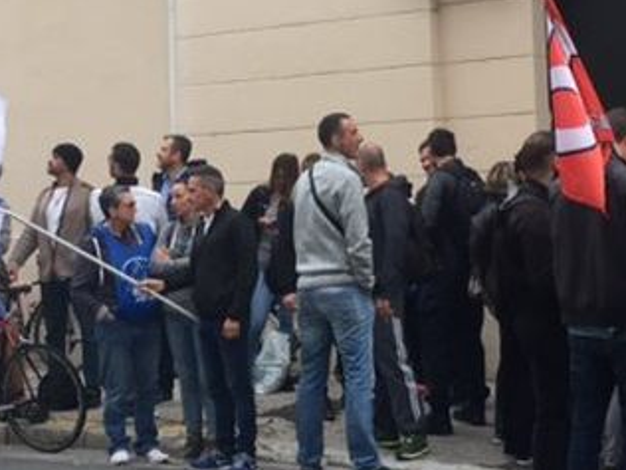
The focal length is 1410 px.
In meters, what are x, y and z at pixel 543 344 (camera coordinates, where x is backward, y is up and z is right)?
(-6.70, -0.52, 1.10)

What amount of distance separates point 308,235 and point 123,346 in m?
1.63

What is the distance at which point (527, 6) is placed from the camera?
35.3 ft

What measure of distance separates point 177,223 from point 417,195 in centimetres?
205

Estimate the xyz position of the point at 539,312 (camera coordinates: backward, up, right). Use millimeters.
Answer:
(-6727, -368, 1082)

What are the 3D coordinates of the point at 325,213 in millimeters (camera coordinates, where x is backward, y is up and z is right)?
(-7546, 117, 69)

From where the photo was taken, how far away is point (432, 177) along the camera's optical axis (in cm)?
897

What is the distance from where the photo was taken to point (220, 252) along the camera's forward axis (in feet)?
26.2

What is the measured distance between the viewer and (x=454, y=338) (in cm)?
912

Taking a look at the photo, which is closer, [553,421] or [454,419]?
[553,421]

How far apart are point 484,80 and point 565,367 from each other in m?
4.61

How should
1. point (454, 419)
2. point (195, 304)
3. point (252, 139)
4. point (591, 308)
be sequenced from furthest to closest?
point (252, 139), point (454, 419), point (195, 304), point (591, 308)

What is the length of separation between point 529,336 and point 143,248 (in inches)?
111

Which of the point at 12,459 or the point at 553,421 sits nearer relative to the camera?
the point at 553,421

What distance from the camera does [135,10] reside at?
1267cm

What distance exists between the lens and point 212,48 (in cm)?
1201

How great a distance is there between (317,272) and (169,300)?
1131 millimetres

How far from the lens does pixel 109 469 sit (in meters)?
8.61

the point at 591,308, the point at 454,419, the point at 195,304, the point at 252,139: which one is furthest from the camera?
the point at 252,139

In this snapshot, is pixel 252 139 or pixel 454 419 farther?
pixel 252 139

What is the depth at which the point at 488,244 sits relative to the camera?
7.78m

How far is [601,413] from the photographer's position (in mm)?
6061

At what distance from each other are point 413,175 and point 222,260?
340 centimetres
